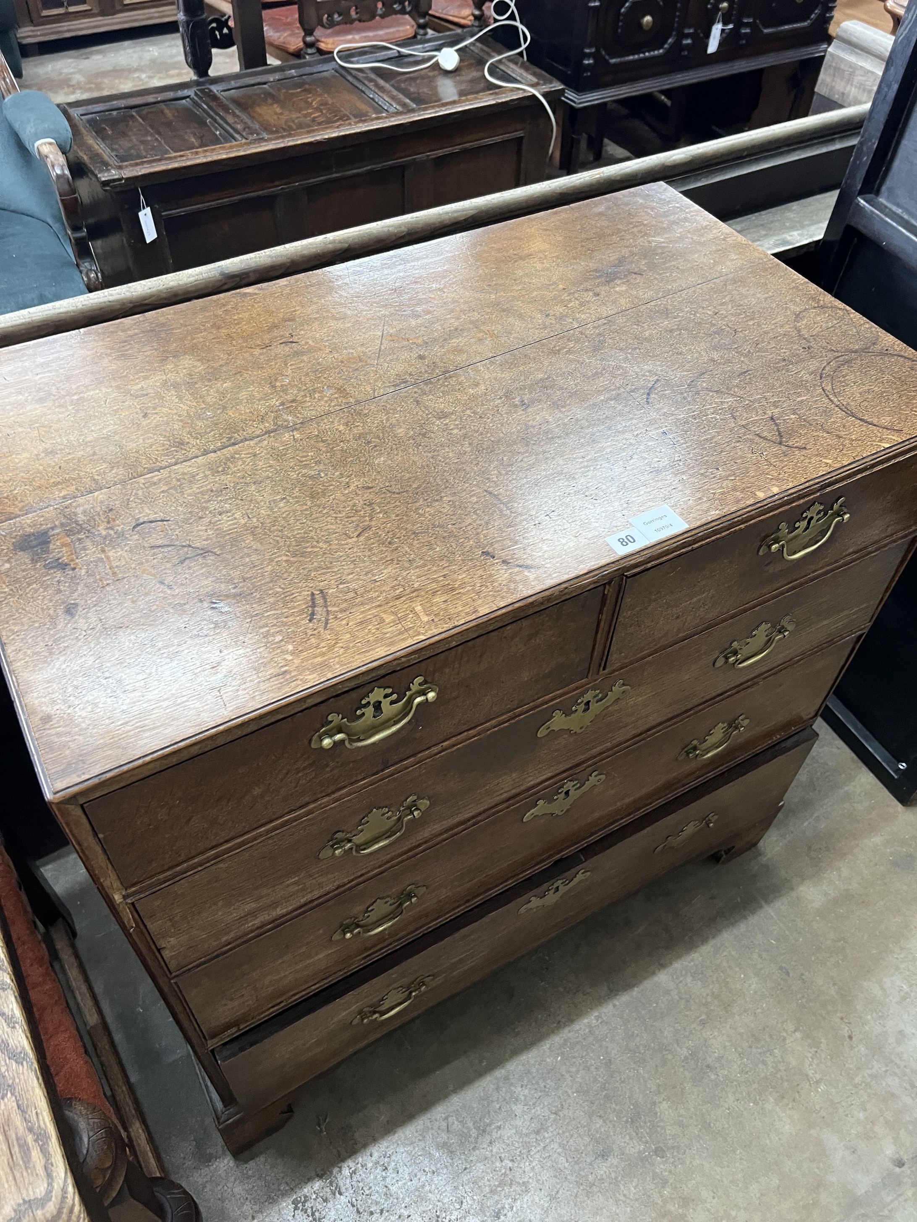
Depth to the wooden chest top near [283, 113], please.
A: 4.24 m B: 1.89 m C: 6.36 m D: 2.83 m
D
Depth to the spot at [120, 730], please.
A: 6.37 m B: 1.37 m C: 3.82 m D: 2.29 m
B
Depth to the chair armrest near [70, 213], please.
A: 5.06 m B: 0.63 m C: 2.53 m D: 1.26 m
C
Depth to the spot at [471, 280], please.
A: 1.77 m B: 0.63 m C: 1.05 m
A
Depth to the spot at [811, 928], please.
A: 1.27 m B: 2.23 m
B
